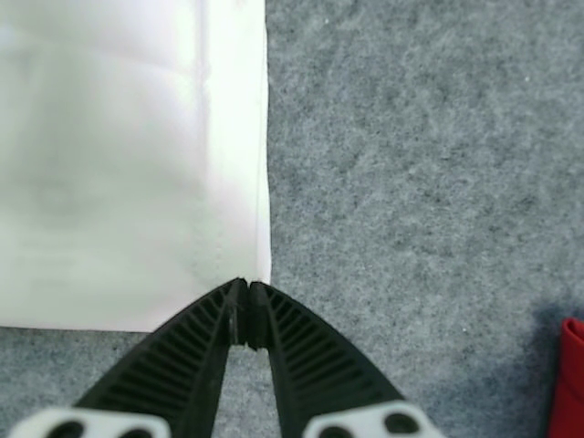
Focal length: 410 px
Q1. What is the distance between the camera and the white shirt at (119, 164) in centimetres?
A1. 13.5

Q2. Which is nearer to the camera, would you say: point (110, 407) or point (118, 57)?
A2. point (110, 407)

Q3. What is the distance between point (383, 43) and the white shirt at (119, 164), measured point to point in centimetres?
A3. 9.2

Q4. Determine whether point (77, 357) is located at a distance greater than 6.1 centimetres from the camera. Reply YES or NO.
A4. YES

